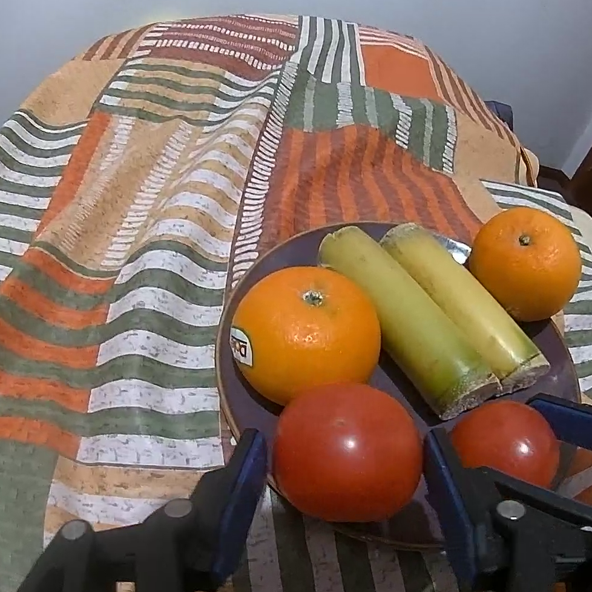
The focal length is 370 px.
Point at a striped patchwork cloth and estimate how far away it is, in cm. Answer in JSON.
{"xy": [74, 290], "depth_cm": 17.1}
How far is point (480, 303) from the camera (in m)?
0.18
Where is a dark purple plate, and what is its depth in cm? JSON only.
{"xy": [232, 403], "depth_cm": 14.6}
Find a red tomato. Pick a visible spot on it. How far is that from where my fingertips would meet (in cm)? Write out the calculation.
Where the fingertips would meet: pixel (346, 439), depth ≈ 13.1 cm
Red tomato: pixel (347, 454), depth ≈ 10.0 cm
Forward = object depth − fingertip depth = 10.0 − 13.1 = -3.1 cm
Right of the fingertips ≈ 0.0 cm
Down from the fingertips ≈ -0.4 cm
Distance = √(forward² + right² + down²) = √((-3.1)² + 0.0² + (-0.4)²) = 3.1 cm
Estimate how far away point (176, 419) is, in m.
0.15
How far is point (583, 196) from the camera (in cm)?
171.2
